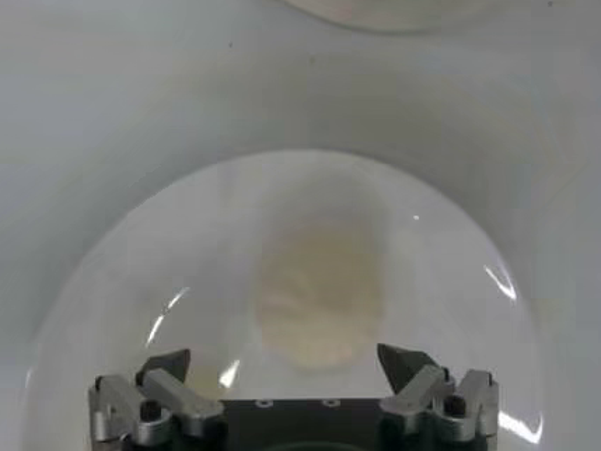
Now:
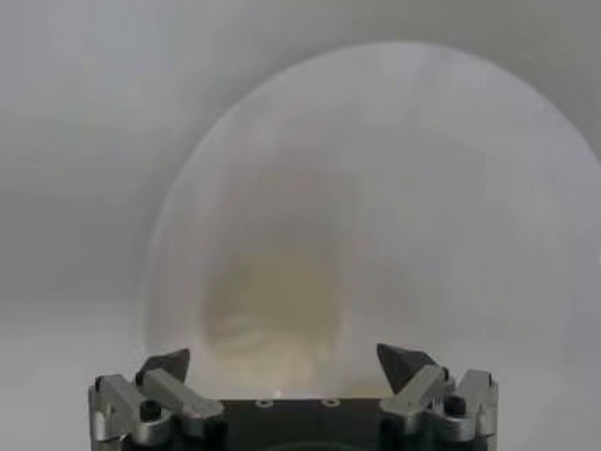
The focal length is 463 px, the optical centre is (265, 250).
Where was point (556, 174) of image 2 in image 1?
[459, 264]
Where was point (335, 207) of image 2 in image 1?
[230, 314]
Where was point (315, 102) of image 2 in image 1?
[199, 215]
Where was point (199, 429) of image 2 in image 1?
on the gripper
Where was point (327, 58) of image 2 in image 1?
[205, 171]
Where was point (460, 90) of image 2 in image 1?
[352, 188]
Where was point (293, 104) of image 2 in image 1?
[174, 219]
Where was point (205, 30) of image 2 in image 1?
[86, 143]
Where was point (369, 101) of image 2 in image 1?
[257, 207]
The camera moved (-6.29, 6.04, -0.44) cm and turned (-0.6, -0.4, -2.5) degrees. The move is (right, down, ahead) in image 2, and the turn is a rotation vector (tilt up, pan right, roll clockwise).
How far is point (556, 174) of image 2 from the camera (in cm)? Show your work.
In image 1: (459, 264)
Lens distortion: small
Without the rotation = (459, 264) rotated by (0.6, 0.4, 2.5) degrees = (462, 268)
Parallax in x = 462 - 556 = -94 px
Pixels from centre = 462 - 265 = 197 px
Depth = (focal length · move right - pixels from centre · move ahead) / parallax = (463 · (-6.29) - 197 · (-0.44)) / (-94) = (-2912.27 - (-86.68)) / (-94) = -2825.59 / (-94) = 30.1 cm
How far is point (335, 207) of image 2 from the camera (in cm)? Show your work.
In image 1: (230, 314)
Lens distortion: small
Without the rotation = (230, 314) rotated by (0.6, 0.4, 2.5) degrees = (231, 308)
Parallax in x = 231 - 335 = -104 px
Pixels from centre = 231 - 265 = -34 px
Depth = (focal length · move right - pixels from centre · move ahead) / parallax = (463 · (-6.29) - (-34) · (-0.44)) / (-104) = (-2912.27 - 14.96) / (-104) = -2927.23 / (-104) = 28.1 cm
